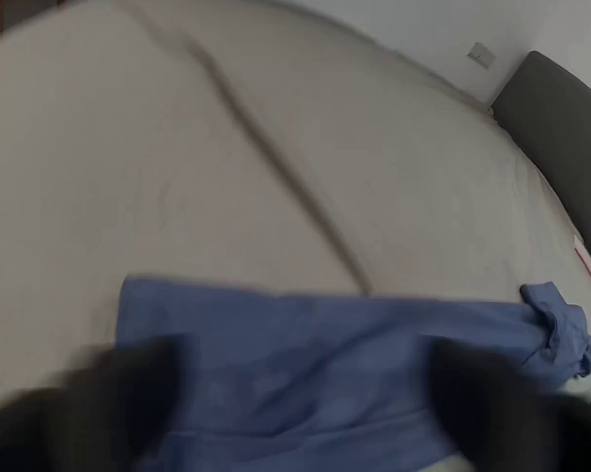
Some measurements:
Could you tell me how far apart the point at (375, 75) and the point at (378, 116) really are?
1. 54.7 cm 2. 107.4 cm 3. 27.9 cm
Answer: 3
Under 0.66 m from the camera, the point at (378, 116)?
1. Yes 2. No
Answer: 1
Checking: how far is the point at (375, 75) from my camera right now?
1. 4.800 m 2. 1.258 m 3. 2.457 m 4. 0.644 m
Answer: 4
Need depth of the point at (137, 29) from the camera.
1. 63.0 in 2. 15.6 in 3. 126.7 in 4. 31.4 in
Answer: 2
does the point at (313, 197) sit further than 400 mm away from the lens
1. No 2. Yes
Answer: 1
